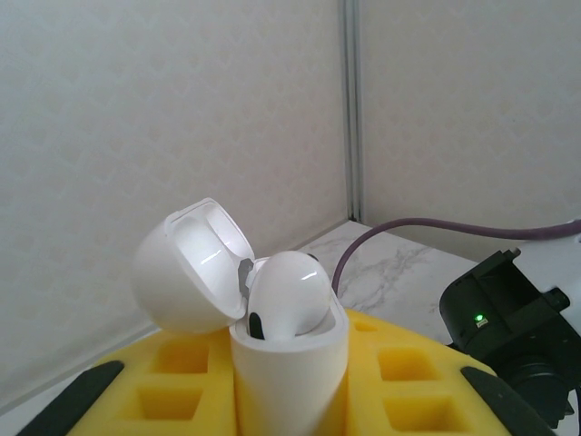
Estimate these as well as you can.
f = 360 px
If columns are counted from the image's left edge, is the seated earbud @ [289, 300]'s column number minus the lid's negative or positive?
Positive

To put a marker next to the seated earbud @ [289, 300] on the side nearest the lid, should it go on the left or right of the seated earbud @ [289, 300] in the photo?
Left

